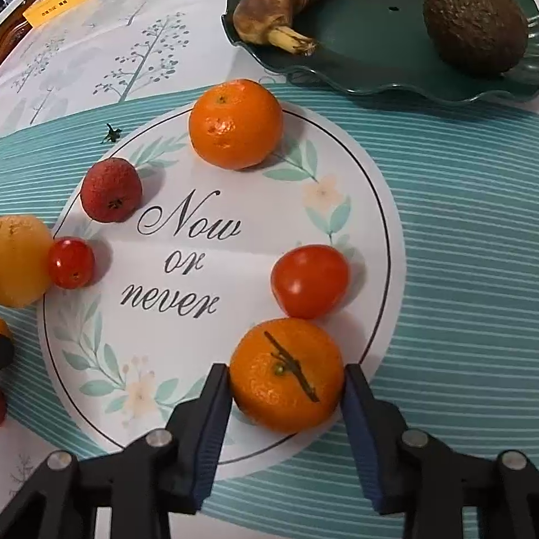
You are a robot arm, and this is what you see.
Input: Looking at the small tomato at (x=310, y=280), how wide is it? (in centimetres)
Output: Roughly 2.9 centimetres
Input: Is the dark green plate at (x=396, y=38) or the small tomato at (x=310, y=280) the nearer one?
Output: The small tomato
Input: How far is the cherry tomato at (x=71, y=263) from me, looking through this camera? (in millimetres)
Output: Roughly 146 millimetres
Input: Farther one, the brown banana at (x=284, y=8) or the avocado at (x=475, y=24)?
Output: The brown banana
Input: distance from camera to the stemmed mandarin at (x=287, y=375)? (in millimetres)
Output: Roughly 99 millimetres
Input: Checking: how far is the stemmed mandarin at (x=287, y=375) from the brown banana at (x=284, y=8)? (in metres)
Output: Roughly 0.188 metres
